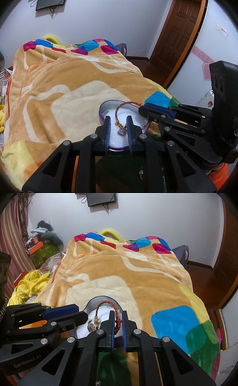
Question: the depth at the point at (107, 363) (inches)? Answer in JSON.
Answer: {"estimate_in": 4.2}

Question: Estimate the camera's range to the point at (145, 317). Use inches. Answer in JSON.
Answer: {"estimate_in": 6.5}

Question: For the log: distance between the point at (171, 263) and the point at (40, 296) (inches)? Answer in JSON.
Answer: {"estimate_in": 24.5}

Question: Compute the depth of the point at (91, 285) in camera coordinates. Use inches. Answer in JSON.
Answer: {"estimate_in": 9.8}

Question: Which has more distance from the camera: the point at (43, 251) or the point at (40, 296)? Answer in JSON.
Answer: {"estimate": "point at (43, 251)"}

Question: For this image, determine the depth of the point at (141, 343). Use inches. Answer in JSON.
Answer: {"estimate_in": 2.5}

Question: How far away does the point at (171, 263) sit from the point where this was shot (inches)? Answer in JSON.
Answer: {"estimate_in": 17.4}

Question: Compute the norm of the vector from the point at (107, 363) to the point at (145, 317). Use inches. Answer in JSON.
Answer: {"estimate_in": 4.2}

